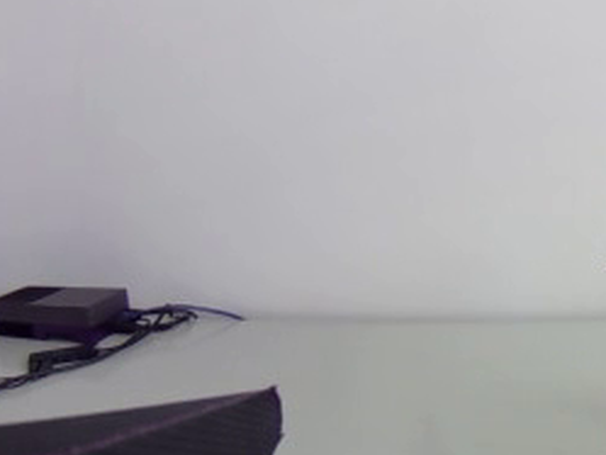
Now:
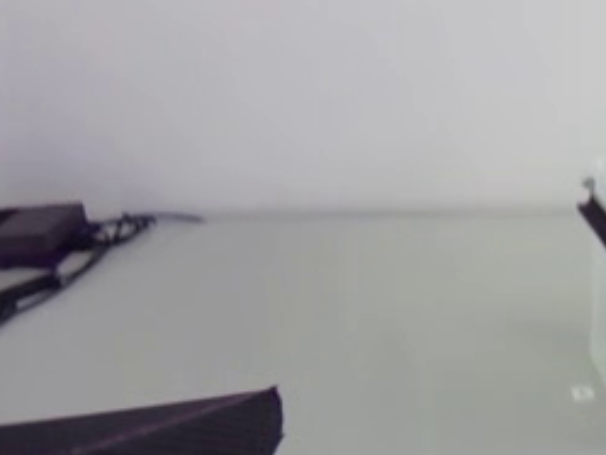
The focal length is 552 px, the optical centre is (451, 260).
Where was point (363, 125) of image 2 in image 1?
[402, 232]
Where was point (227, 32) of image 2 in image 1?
[277, 138]
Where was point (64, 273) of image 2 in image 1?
[102, 348]
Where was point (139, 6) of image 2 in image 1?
[196, 107]
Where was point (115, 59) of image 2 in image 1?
[169, 156]
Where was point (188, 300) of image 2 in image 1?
[226, 378]
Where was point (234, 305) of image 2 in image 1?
[273, 384]
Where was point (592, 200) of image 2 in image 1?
out of view
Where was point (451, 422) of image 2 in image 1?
out of view
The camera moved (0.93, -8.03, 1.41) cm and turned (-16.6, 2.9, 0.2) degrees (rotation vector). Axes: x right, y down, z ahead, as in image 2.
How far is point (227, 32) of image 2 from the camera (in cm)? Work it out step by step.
Match in image 1: (277, 138)
Lens distortion: too large to triangulate
Depth: about 66.1 cm
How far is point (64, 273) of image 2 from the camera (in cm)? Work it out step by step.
Match in image 1: (102, 348)
Lens distortion: too large to triangulate
Depth: about 62.2 cm
